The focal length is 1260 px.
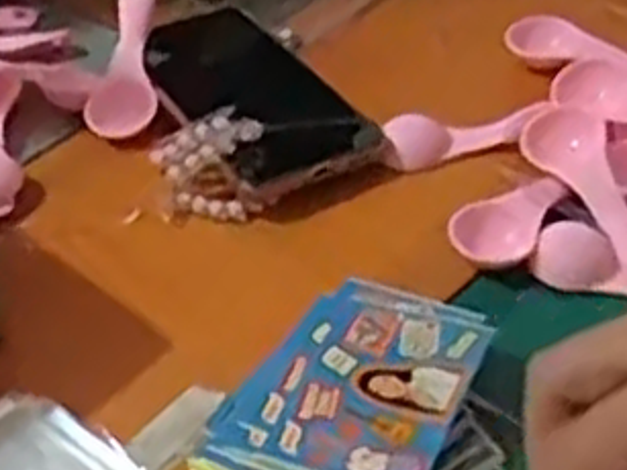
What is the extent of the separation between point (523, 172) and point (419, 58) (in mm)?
177

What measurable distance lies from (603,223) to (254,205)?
0.155 m

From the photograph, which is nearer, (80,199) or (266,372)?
(266,372)

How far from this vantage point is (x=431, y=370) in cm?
47.0

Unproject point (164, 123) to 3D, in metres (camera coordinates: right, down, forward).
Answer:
(-0.075, -0.056, 0.633)

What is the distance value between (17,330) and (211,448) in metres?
0.130

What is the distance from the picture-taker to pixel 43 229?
1.929ft

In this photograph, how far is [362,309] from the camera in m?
0.502

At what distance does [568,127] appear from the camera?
0.575 meters

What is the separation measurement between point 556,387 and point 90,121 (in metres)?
0.392

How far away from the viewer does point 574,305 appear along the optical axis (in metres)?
0.530

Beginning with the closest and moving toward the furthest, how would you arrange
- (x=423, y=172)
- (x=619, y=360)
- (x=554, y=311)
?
(x=619, y=360)
(x=554, y=311)
(x=423, y=172)

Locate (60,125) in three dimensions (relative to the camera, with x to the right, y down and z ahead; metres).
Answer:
(-0.129, -0.056, 0.636)

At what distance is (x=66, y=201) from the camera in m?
0.600

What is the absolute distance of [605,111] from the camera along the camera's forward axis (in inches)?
22.81

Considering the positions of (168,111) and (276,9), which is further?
(276,9)

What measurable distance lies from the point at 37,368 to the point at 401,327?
0.523 ft

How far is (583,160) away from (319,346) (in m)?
0.158

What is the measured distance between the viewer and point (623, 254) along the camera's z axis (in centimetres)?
53.8

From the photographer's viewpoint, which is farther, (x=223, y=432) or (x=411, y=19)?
(x=411, y=19)

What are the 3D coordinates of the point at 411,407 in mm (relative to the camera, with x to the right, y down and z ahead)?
(36, 63, 459)

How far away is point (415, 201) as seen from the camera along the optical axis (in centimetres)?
58.2

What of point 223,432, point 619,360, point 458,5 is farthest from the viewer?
point 458,5
